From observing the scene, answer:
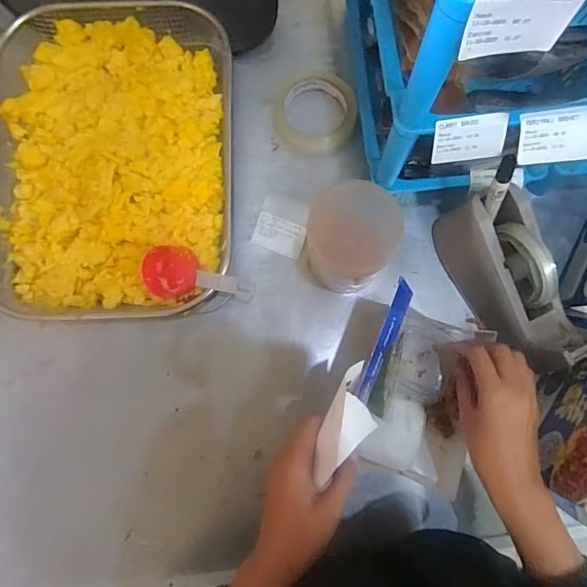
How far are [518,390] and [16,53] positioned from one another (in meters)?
0.647

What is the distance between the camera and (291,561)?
346 mm

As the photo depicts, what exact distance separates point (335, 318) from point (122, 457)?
28.9 cm

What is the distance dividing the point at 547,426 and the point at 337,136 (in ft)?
1.312

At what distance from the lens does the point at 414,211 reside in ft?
1.760

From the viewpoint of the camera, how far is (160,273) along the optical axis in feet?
1.672

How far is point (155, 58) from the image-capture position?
0.551 m

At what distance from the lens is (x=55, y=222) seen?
1.666 ft

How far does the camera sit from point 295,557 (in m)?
0.346

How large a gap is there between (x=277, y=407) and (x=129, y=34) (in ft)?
1.568

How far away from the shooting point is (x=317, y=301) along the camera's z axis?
0.533 metres

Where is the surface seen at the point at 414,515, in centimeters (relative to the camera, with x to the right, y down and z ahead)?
(13.2, 24.0, 49.4)

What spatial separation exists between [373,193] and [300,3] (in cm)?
34.7

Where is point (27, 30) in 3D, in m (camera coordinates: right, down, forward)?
(-0.311, -0.309, 0.529)

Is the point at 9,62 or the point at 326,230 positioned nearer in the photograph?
the point at 326,230

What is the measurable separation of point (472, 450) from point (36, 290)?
0.476 m

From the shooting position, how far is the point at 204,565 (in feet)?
1.644

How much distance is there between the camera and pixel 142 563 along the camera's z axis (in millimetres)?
501

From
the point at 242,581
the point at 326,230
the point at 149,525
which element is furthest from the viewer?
the point at 149,525

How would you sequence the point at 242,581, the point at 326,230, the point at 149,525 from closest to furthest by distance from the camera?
1. the point at 242,581
2. the point at 326,230
3. the point at 149,525

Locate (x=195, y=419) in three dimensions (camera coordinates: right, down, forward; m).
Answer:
(-0.110, 0.142, 0.520)

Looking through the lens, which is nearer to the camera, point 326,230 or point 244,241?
point 326,230

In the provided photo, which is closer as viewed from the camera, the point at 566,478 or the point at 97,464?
the point at 566,478
